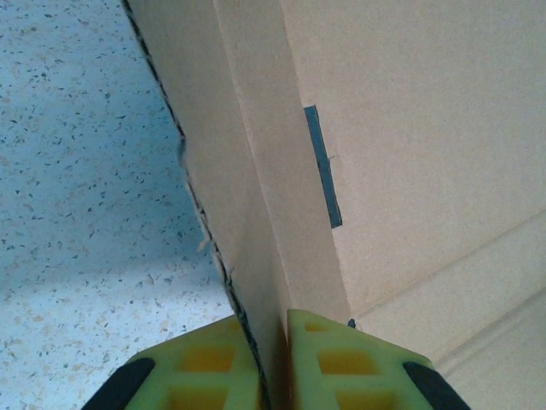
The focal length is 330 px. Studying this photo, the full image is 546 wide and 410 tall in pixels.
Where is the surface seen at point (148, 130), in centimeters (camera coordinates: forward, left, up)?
(20.1, 7.5, 4.5)

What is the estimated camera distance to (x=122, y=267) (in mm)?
177

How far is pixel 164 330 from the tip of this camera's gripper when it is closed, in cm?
10.4

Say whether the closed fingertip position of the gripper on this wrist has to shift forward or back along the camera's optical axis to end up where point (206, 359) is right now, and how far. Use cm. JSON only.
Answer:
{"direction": "back", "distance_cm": 2.4}

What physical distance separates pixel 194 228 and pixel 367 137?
109 mm

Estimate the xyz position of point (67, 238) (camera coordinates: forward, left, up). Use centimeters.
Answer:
(17.5, 10.9, -1.8)

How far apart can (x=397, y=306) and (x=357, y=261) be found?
0.135 feet

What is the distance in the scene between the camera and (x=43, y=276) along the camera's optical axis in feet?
0.55

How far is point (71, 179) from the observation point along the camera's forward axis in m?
0.18

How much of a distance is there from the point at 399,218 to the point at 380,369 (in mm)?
145

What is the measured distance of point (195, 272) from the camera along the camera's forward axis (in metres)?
0.18

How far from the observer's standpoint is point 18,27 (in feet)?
0.66

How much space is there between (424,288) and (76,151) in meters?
0.22

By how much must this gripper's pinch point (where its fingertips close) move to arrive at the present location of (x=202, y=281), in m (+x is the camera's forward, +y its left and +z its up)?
(0.092, 0.040, -0.008)

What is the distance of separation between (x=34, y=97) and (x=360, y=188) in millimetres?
193

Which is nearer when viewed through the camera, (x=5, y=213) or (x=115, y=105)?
(x=5, y=213)

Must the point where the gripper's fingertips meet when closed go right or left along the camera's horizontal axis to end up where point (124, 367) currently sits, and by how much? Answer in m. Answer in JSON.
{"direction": "left", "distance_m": 0.029}

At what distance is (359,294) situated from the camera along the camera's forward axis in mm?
188

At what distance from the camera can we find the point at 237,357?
0.213 ft

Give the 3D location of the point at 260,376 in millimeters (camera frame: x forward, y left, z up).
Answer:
(61, 2, -32)

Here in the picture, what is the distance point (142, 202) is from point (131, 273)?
0.04 m

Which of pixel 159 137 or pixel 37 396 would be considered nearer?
pixel 37 396

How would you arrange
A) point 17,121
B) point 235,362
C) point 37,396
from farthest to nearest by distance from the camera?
1. point 17,121
2. point 37,396
3. point 235,362

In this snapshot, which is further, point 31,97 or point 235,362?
point 31,97

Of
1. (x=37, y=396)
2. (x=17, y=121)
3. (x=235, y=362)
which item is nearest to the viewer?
(x=235, y=362)

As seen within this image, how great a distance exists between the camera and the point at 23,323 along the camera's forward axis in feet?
0.53

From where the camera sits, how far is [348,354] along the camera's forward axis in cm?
6.9
